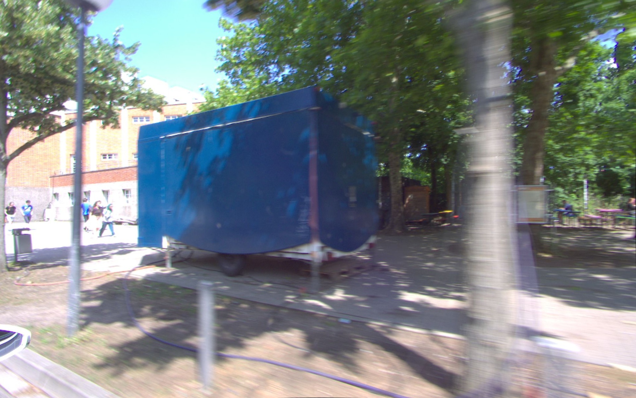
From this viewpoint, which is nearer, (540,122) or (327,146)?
(327,146)

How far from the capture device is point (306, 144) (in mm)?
4897

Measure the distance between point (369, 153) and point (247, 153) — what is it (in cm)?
247

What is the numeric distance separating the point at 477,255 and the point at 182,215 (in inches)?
268

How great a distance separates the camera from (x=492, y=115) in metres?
2.07

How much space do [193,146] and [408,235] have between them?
10114 mm

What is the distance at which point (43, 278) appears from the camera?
6.22 m

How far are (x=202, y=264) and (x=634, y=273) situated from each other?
8502 millimetres

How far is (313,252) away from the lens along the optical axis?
4.92 m

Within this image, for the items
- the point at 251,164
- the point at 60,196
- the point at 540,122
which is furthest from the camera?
the point at 60,196

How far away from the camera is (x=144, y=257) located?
28.2 ft

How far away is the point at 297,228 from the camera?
4991 millimetres

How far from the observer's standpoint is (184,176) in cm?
638

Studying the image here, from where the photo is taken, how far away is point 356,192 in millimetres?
5986

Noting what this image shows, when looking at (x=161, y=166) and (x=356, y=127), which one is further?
(x=161, y=166)

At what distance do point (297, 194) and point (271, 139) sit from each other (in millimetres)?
986

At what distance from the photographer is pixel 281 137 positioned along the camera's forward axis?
514 cm

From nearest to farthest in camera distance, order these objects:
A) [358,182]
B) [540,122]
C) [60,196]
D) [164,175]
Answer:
[358,182], [164,175], [540,122], [60,196]

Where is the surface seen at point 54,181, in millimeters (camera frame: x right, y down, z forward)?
(-24763, -2086, 30549)

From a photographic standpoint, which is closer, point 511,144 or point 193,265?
point 511,144

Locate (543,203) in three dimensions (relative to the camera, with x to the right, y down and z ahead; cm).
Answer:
(551, -3, 796)

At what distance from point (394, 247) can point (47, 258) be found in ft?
33.1

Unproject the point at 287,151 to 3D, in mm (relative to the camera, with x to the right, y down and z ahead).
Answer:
(-482, -807, 5074)
